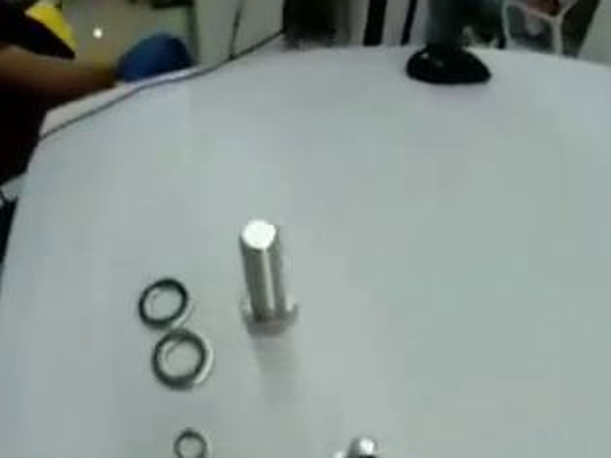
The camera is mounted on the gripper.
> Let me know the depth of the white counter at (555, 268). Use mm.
Estimated at 258 mm.
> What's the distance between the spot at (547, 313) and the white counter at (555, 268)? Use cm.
Looks like 4.3 cm.
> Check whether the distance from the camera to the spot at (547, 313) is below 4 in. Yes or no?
no
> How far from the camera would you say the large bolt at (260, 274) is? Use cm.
Somewhere near 19.5 cm.
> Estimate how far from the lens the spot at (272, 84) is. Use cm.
I'd say 42.6 cm.
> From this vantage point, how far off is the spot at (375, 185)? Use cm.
Roughly 31.2 cm.
